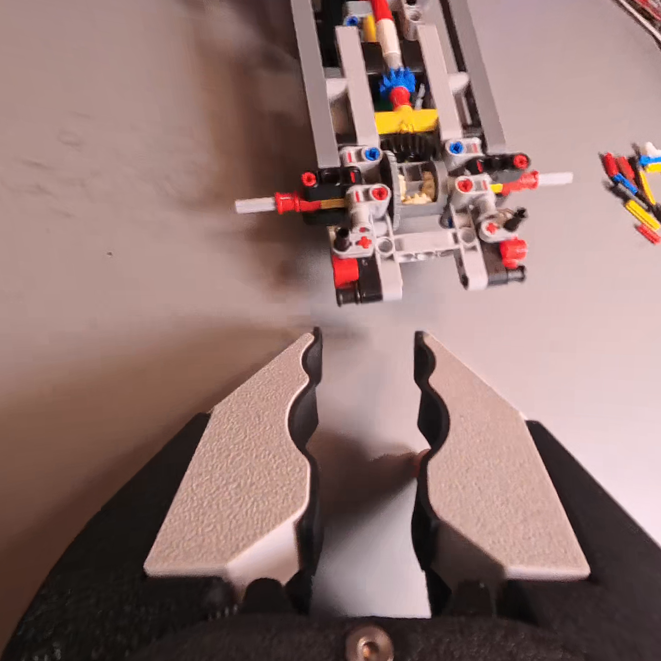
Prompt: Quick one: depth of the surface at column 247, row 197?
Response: 18.6 cm

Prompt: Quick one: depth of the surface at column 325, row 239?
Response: 18.5 cm

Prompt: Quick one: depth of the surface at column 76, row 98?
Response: 18.8 cm

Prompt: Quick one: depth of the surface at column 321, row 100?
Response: 15.6 cm

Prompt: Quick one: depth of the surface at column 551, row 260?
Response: 20.7 cm

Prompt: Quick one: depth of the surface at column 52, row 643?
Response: 5.4 cm

